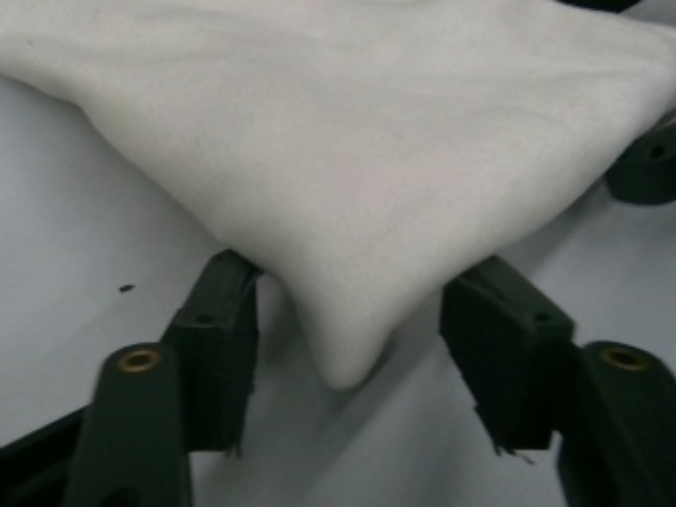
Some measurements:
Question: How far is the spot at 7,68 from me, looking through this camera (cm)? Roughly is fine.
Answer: approximately 13 centimetres

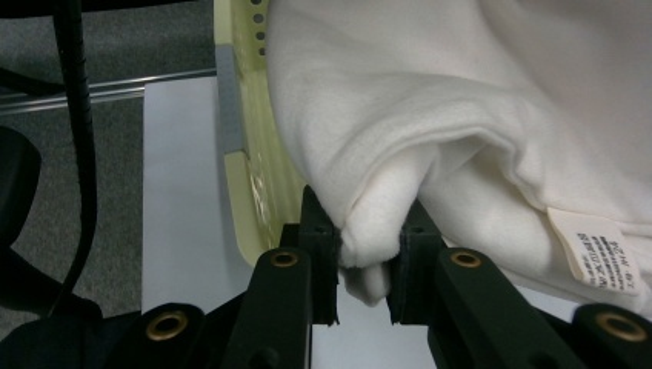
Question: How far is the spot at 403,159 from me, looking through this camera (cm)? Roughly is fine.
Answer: approximately 8 centimetres

